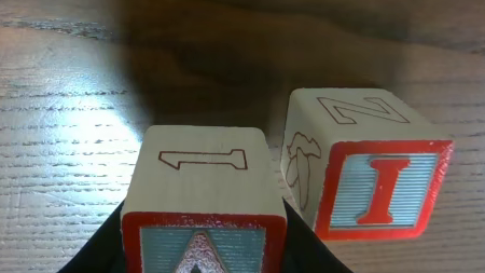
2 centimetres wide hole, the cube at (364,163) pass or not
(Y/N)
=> N
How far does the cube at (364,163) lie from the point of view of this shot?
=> 8.0 centimetres
